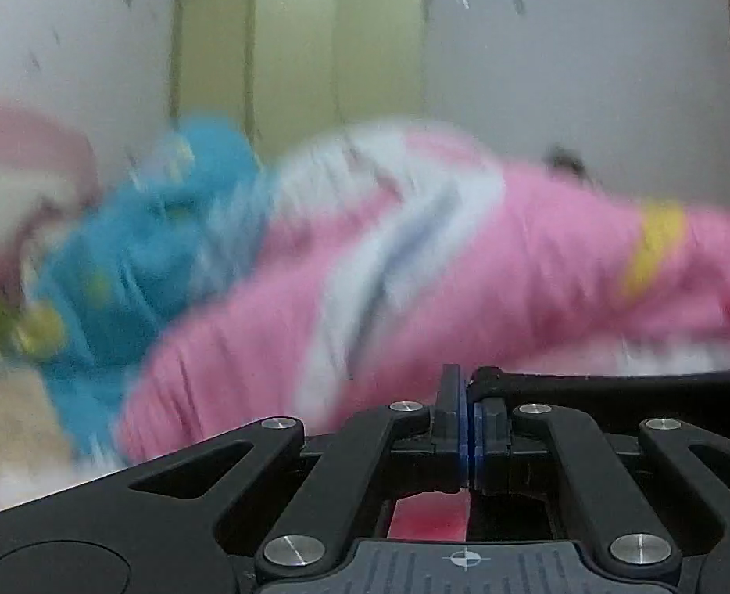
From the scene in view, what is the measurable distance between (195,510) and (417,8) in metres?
2.359

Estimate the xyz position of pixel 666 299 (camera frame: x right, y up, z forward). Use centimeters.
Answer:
(33.2, -0.7, 58.7)

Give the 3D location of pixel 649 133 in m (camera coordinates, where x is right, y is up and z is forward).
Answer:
(1.400, 0.805, 2.567)

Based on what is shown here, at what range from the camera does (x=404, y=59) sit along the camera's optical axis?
2.176 m

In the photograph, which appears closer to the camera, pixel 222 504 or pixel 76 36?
pixel 222 504

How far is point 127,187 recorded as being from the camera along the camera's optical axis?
0.863 meters

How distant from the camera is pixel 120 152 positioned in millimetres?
1879

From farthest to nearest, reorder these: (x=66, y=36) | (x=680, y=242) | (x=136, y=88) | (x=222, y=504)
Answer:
1. (x=136, y=88)
2. (x=66, y=36)
3. (x=680, y=242)
4. (x=222, y=504)

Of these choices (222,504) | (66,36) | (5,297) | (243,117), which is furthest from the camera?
(243,117)

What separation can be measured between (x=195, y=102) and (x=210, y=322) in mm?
1945

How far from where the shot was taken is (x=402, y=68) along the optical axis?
218.6 cm

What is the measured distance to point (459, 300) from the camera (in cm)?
56.0

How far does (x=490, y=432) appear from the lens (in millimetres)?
104

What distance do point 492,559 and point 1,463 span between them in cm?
58.1

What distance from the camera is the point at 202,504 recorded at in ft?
0.251

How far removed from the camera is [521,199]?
65.0 centimetres

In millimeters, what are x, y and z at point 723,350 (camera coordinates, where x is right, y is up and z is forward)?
(384, -66, 547)

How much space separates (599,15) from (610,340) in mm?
2497

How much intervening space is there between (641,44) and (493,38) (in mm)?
757

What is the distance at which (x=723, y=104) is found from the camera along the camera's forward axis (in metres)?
2.473

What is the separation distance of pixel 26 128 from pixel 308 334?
1.138m

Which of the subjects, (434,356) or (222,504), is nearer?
(222,504)

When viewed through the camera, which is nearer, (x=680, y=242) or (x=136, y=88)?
(x=680, y=242)
